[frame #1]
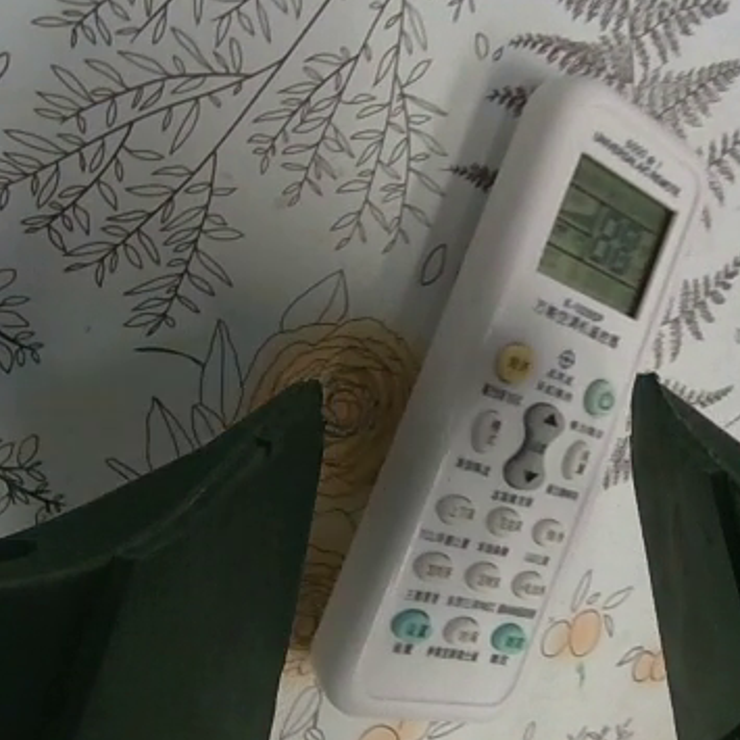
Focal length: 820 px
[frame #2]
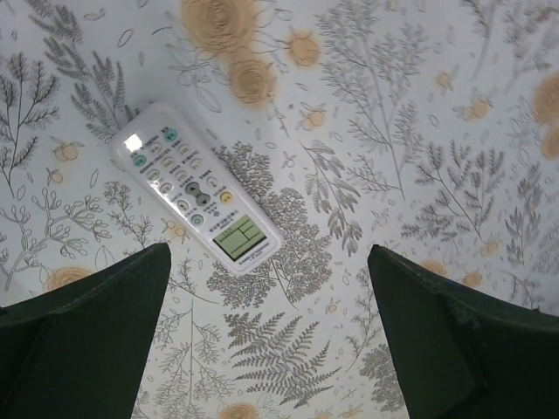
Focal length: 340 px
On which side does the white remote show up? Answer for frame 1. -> right
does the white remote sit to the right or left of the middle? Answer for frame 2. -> left
